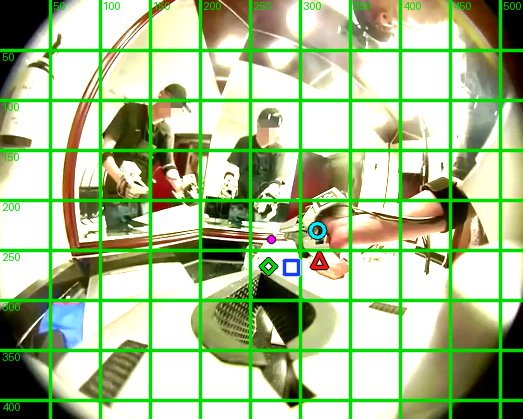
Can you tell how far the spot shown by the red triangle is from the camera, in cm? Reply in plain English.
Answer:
23.9 cm.
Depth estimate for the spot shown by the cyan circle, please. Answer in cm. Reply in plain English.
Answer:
The spot shown by the cyan circle sits about 23.6 cm away.
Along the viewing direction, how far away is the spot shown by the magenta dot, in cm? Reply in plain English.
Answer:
About 47.3 cm from the camera.
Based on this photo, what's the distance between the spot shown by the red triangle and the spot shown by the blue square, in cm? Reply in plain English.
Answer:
~17.8 cm
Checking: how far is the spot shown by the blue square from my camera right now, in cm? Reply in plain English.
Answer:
Looks like 39.1 cm.
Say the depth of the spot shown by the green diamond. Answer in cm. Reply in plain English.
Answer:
It's about 46.9 cm away.
